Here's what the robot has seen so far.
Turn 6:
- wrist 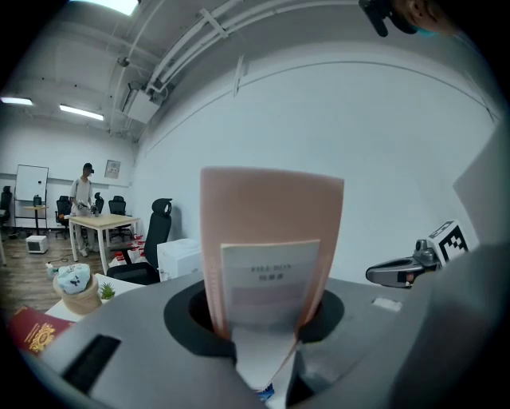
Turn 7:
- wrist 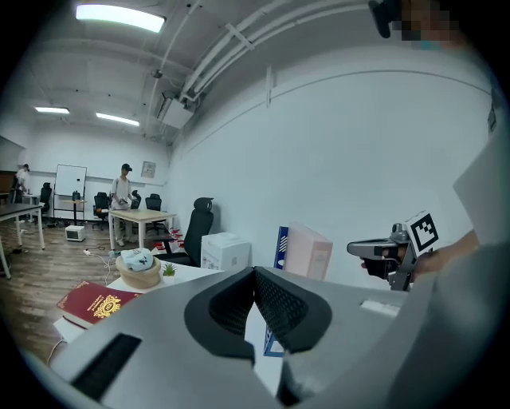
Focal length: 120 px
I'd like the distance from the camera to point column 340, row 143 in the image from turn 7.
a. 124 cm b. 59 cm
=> b. 59 cm
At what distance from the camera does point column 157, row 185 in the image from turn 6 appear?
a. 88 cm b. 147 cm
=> b. 147 cm
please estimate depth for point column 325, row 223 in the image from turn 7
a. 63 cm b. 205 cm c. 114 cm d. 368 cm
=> a. 63 cm
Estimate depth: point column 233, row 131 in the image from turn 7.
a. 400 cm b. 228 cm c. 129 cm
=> c. 129 cm
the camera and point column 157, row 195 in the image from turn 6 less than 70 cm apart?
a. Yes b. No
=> b. No
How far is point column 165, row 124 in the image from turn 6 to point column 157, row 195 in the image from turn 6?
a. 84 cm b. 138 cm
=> b. 138 cm
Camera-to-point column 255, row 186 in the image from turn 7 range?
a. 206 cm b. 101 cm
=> b. 101 cm
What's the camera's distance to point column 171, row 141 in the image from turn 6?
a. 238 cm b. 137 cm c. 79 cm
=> b. 137 cm
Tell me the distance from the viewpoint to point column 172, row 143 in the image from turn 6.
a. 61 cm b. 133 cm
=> b. 133 cm
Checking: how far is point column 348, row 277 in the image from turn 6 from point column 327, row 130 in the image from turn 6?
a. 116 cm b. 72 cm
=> b. 72 cm
